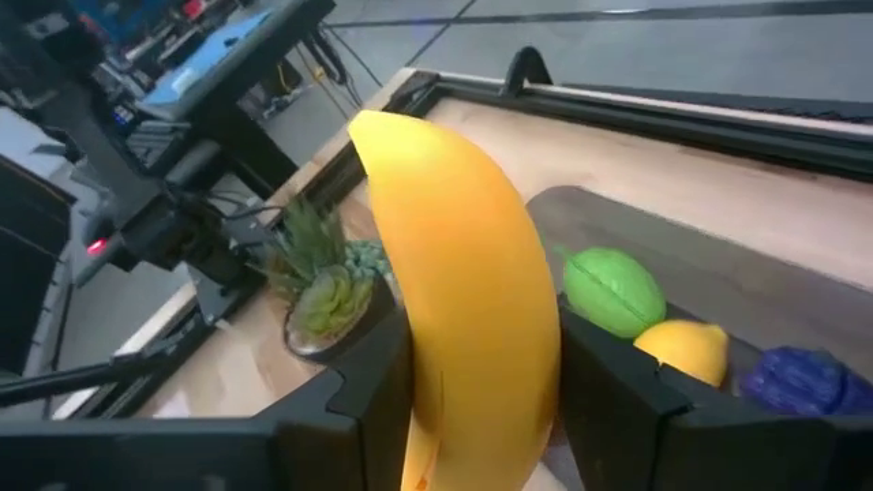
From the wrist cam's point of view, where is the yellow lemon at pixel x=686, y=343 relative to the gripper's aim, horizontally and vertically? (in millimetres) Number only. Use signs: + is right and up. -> (118, -70)
